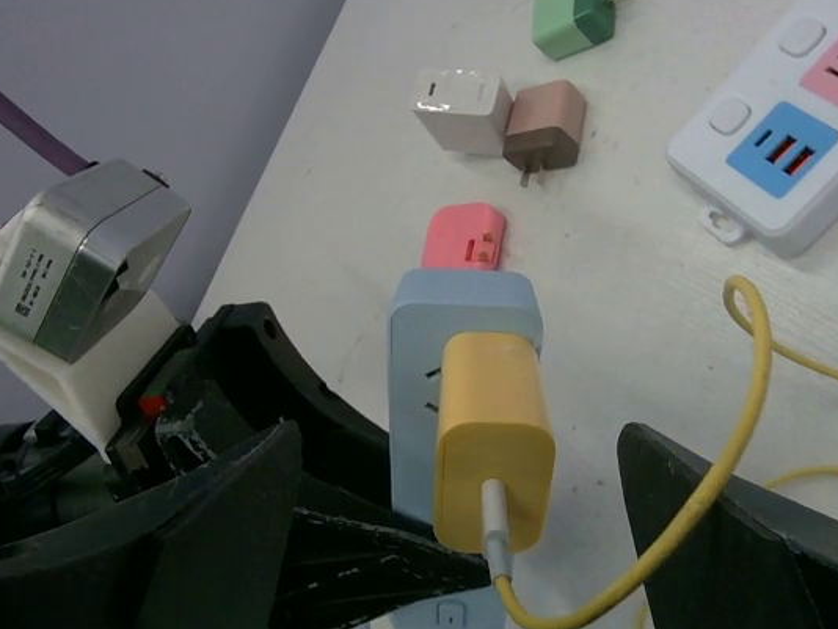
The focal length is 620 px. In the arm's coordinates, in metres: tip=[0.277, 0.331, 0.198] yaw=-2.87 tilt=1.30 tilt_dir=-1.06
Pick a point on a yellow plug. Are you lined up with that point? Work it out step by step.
Yellow plug: pixel (495, 433)
Where the gripper would land if it went straight down: (458, 438)
Offset right in the image ≈ 0.015 m
Offset up in the image ≈ -0.002 m
Image right, in the arm's axes = (cos(yaw), sin(yaw)) = (cos(-2.87), sin(-2.87)) = (-0.963, -0.268)
Image up, in the arm's axes = (-sin(yaw), cos(yaw)) = (0.268, -0.963)
Move = offset right × image right + offset up × image up = 0.015 × (-0.963, -0.268) + (-0.002) × (0.268, -0.963) = (-0.015, -0.002) m
New position = tip + move = (0.277, 0.331) + (-0.015, -0.002) = (0.262, 0.329) m
Length of the move = √((-0.015)² + (-0.002)²) = 0.015 m
Lined up (within 0.02 m)? 0.015 < 0.02, so yes
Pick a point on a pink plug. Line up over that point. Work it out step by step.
Pink plug: pixel (463, 240)
Where the gripper would land if it went straight down: (458, 438)
Offset right in the image ≈ -0.129 m
Offset up in the image ≈ 0.172 m
Image right, in the arm's axes = (cos(yaw), sin(yaw)) = (cos(-2.87), sin(-2.87)) = (-0.963, -0.268)
Image up, in the arm's axes = (-sin(yaw), cos(yaw)) = (0.268, -0.963)
Move = offset right × image right + offset up × image up = -0.129 × (-0.963, -0.268) + 0.172 × (0.268, -0.963) = (0.170, -0.131) m
New position = tip + move = (0.277, 0.331) + (0.170, -0.131) = (0.447, 0.200) m
Length of the move = √(0.170² + (-0.131)²) = 0.215 m
Lined up already (within 0.02 m)? 0.215 ≥ 0.02, so no
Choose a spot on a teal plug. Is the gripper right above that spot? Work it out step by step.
Teal plug: pixel (575, 8)
Where the gripper would land if it went straight down: (458, 438)
Offset right in the image ≈ -0.030 m (measured parallel to the ground, though from here the point appears right of the landing spot)
Offset up in the image ≈ 0.283 m
Image right, in the arm's axes = (cos(yaw), sin(yaw)) = (cos(-2.87), sin(-2.87)) = (-0.963, -0.268)
Image up, in the arm's axes = (-sin(yaw), cos(yaw)) = (0.268, -0.963)
Move = offset right × image right + offset up × image up = -0.030 × (-0.963, -0.268) + 0.283 × (0.268, -0.963) = (0.105, -0.264) m
New position = tip + move = (0.277, 0.331) + (0.105, -0.264) = (0.382, 0.067) m
Length of the move = √(0.105² + (-0.264)²) = 0.284 m
Lined up (within 0.02 m)? 0.284 ≥ 0.02, so no
